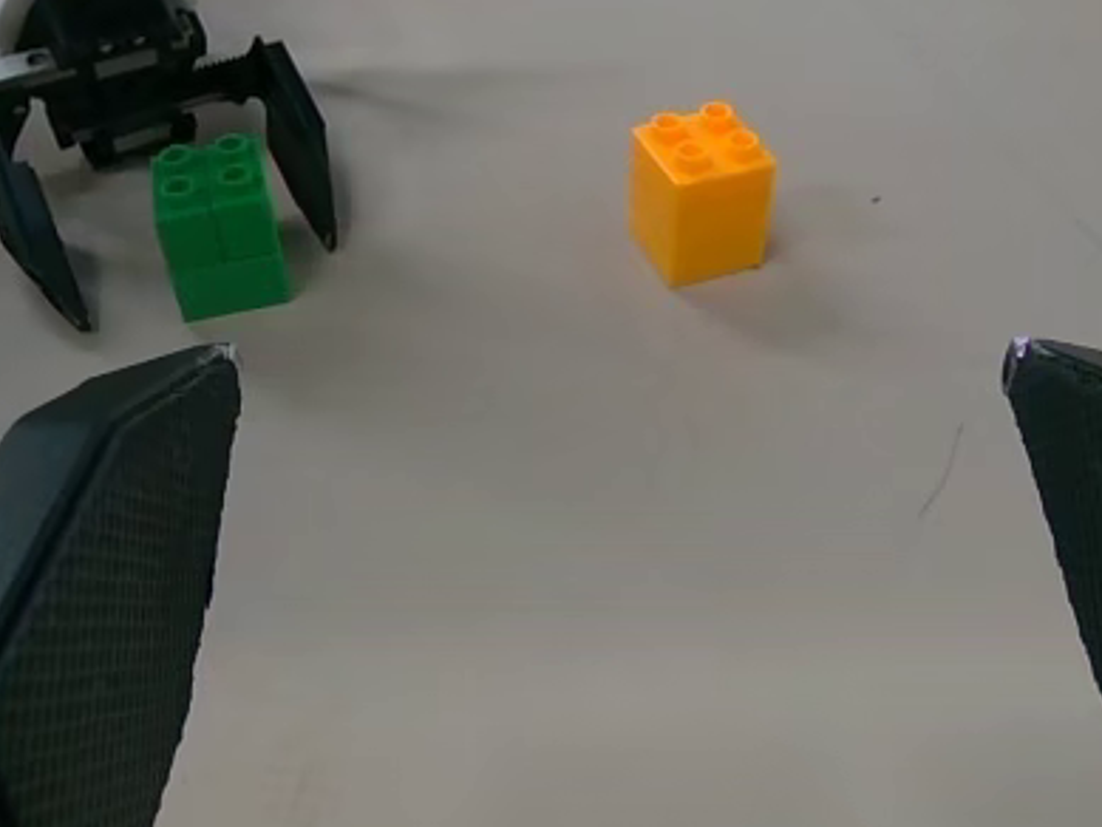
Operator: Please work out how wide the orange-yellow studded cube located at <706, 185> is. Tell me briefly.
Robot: About 4.2 cm.
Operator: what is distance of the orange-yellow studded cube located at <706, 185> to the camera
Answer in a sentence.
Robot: The depth is 30.9 cm.
